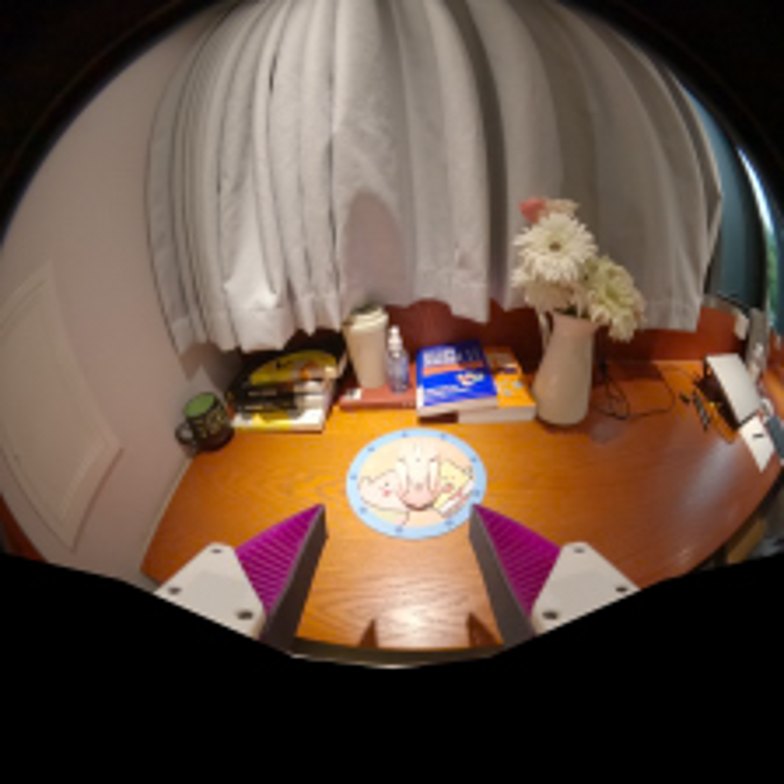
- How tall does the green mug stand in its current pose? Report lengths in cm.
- About 9.9 cm.
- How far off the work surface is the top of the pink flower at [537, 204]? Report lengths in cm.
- About 38.7 cm.
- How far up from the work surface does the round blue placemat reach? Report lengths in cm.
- About 3.3 cm.
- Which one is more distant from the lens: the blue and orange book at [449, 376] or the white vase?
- The blue and orange book.
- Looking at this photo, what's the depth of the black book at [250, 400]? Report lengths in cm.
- About 61.0 cm.
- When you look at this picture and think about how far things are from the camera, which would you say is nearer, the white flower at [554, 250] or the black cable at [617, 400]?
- The white flower.
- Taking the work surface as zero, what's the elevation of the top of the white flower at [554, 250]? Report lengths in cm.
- About 35.9 cm.
